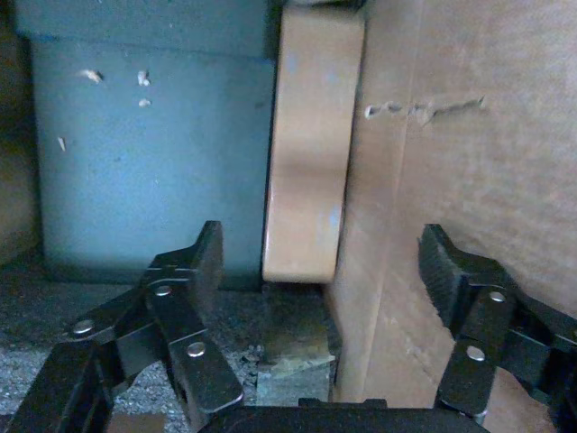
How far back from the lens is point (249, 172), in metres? 0.305 m
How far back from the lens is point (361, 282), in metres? 0.243 m
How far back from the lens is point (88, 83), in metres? 0.279 m
